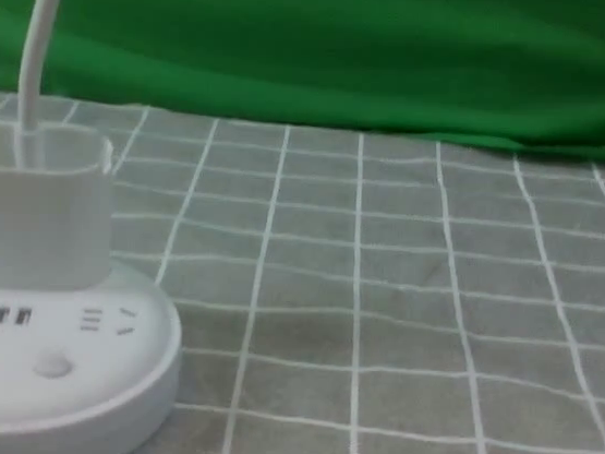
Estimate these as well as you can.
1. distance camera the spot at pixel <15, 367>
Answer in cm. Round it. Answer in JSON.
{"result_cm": 35}
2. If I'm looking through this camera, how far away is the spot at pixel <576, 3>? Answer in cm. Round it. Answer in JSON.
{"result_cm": 63}
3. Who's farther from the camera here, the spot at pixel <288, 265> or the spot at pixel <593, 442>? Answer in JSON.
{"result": "spot at pixel <288, 265>"}
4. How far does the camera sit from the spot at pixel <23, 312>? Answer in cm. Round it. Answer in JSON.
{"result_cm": 38}
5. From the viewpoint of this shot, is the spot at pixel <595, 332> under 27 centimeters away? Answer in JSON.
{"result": false}
